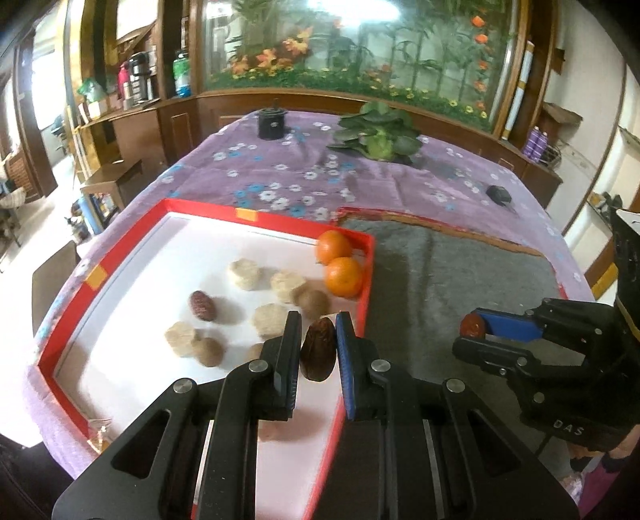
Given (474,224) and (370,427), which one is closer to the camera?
(370,427)

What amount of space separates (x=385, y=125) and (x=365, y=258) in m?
0.29

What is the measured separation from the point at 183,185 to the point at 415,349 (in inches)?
14.87

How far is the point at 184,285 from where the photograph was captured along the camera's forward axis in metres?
0.21

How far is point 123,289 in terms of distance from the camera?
0.639 ft

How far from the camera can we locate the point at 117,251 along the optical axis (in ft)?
0.68

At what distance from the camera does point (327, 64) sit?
102.1 cm

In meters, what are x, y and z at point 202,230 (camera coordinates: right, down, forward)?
(-0.132, -0.036, 0.262)

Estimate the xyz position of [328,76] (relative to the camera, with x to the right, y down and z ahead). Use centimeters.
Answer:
(6.2, -99.8, 105.5)

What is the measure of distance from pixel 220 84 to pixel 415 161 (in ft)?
4.08

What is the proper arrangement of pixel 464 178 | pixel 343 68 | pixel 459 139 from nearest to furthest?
pixel 464 178
pixel 343 68
pixel 459 139

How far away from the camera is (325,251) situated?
0.709 ft

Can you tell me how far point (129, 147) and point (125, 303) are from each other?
1.58 meters

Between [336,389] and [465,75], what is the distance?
163.1 centimetres

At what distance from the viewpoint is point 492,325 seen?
13.8cm

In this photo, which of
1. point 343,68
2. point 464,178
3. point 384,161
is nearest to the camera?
point 384,161

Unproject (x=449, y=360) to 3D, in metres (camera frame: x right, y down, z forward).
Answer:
(0.115, 0.086, 0.180)

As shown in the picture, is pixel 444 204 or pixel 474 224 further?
pixel 444 204

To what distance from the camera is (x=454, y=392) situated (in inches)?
2.44

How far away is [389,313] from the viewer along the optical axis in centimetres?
20.9

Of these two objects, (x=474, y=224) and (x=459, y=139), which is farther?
(x=459, y=139)

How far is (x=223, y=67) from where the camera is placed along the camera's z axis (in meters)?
0.99

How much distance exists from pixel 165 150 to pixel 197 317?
1.47 m
